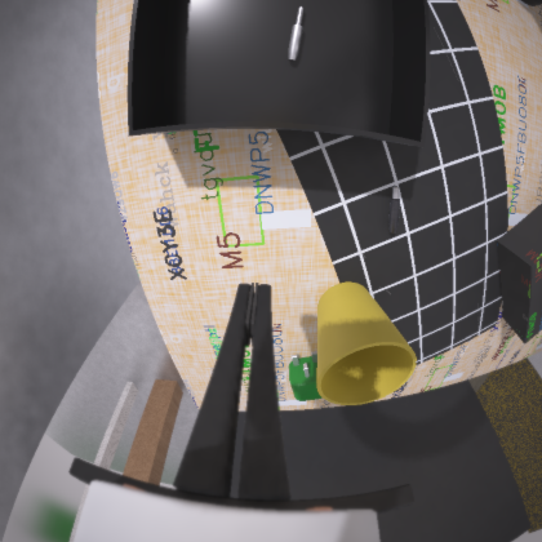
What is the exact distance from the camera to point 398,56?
0.13 meters

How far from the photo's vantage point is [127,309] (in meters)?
1.15

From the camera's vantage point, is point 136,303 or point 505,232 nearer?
point 505,232

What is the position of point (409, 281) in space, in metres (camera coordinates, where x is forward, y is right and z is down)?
(0.241, 0.142, 0.012)

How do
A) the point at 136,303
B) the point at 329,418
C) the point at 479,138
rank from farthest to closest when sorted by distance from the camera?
the point at 136,303 → the point at 329,418 → the point at 479,138

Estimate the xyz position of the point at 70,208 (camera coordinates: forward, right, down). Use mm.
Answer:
(440, -438, -135)

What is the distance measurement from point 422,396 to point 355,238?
2.268 ft

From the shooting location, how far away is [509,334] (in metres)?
0.29

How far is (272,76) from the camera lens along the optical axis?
15.1 centimetres

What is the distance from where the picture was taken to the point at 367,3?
0.11 metres

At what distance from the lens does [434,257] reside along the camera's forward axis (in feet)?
0.74

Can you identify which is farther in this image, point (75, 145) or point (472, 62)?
point (75, 145)

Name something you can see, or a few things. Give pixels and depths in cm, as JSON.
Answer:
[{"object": "charger", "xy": [302, 378], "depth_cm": 26.6}, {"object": "box", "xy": [538, 263], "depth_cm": 15.9}, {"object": "plug", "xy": [394, 210], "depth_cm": 19.6}, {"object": "bin", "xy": [253, 16], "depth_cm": 12.5}, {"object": "cup", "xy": [354, 332], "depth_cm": 17.3}]

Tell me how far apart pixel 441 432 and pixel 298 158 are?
2.515ft

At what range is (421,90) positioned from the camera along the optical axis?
11.4cm

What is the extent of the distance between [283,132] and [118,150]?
139 millimetres

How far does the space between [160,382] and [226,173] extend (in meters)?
1.58

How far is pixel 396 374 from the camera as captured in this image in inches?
7.48
